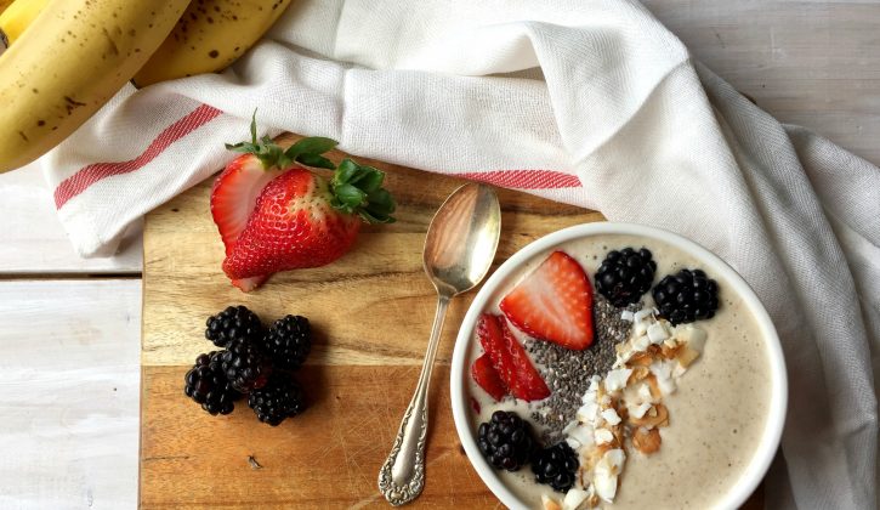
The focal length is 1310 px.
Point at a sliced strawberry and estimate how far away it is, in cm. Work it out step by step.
Pixel: (238, 196)
Endpoints: (236, 285), (255, 156)
Apparent size = √((255 − 236)² + (285 − 156)²) = 130 px
Actual size ≈ 5.9 cm
Distance from the camera = focal length × actual size ÷ apparent size = 1310 × 5.9 ÷ 130 = 59.5 cm
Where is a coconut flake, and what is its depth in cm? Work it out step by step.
Pixel: (608, 474)
Endpoints: (602, 498), (616, 448)
Apparent size = √((616 − 602)² + (498 − 448)²) = 52 px
Actual size ≈ 2.1 cm
Distance from the camera = focal length × actual size ÷ apparent size = 1310 × 2.1 ÷ 52 = 52.9 cm
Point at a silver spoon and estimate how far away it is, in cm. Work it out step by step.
Pixel: (452, 278)
Endpoints: (393, 504), (476, 186)
Apparent size = √((476 − 393)² + (504 − 186)²) = 329 px
Actual size ≈ 14.9 cm
Distance from the camera = focal length × actual size ÷ apparent size = 1310 × 14.9 ÷ 329 = 59.3 cm
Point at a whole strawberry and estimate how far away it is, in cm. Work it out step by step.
Pixel: (291, 207)
Endpoints: (219, 226), (381, 185)
Apparent size = √((381 − 219)² + (226 − 185)²) = 167 px
Actual size ≈ 7.4 cm
Distance from the camera = focal length × actual size ÷ apparent size = 1310 × 7.4 ÷ 167 = 58.0 cm
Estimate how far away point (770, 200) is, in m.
0.579
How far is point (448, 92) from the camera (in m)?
0.594
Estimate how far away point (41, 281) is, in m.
0.653
